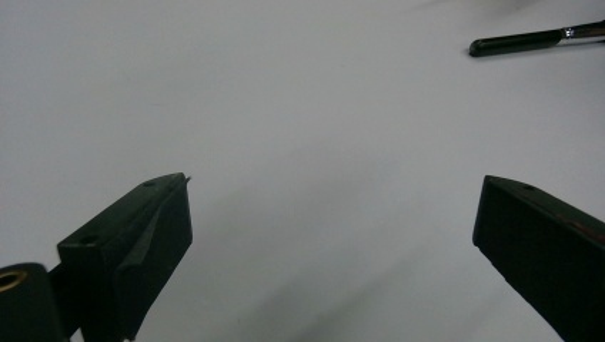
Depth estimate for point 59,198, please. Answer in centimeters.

about 14.9 cm

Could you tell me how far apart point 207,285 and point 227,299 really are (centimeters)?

about 1.1 cm

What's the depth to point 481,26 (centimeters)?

about 26.1 cm

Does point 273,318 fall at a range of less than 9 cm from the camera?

no

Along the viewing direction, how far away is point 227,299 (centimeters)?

about 12.9 cm

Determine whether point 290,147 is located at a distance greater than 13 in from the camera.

no

